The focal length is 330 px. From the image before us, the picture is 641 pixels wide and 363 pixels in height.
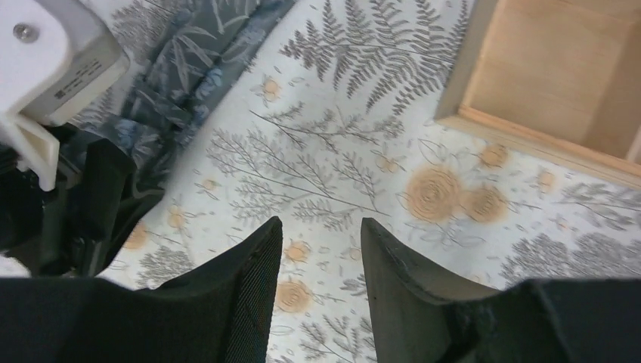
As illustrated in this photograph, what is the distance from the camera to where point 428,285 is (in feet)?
0.238

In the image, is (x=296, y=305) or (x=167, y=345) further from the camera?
(x=296, y=305)

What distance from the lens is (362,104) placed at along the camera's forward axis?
25.6 centimetres

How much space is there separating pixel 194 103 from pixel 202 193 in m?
0.072

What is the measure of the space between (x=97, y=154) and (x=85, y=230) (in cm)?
4.8

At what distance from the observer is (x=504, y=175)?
0.255 metres

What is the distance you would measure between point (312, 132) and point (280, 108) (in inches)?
1.25

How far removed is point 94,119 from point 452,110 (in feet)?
0.921

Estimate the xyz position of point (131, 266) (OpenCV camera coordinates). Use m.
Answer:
(-0.164, 0.069, 0.276)

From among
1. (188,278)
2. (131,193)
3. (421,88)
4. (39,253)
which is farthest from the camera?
(421,88)

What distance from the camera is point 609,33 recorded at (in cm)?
23.8

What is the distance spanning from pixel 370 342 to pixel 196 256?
162 millimetres

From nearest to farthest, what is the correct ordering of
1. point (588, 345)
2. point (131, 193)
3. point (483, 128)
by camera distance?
1. point (588, 345)
2. point (131, 193)
3. point (483, 128)

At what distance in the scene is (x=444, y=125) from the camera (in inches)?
9.93

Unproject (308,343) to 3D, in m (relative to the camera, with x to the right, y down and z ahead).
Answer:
(-0.013, 0.133, 0.274)

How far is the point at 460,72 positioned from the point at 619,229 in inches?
7.10

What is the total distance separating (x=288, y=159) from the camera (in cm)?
26.3

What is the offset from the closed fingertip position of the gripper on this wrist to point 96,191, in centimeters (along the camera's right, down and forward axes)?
(-11.5, -1.5, 1.6)

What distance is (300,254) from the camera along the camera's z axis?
0.268 meters

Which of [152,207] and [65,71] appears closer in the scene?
[65,71]

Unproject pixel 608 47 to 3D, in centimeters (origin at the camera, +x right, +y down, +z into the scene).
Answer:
(21.0, -10.2, 23.9)

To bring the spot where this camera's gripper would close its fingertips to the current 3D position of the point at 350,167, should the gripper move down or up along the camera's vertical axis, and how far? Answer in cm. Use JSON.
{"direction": "up", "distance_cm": 3.2}

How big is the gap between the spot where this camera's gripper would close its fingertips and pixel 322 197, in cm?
11.5

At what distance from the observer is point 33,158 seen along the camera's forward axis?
0.133 meters

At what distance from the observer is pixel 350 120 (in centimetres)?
25.8

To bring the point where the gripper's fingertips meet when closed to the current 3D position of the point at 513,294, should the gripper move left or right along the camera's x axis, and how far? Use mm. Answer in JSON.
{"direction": "right", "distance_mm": 22}
